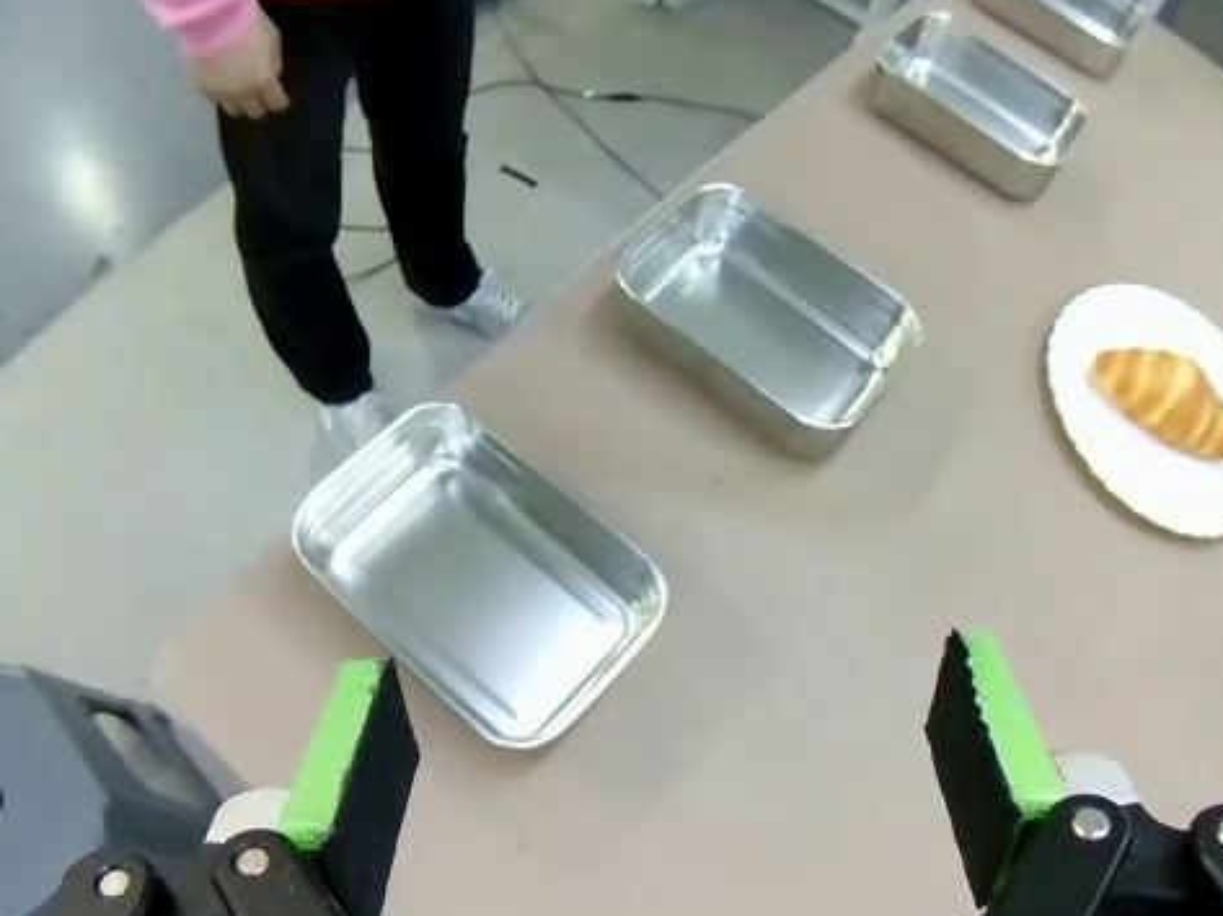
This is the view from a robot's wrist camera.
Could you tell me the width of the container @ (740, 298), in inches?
about 7.4 in

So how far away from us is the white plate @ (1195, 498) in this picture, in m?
about 0.594 m

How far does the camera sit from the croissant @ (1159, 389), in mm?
about 605 mm

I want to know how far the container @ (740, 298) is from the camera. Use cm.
about 65.5 cm

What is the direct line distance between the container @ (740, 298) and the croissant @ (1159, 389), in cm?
about 32.2 cm

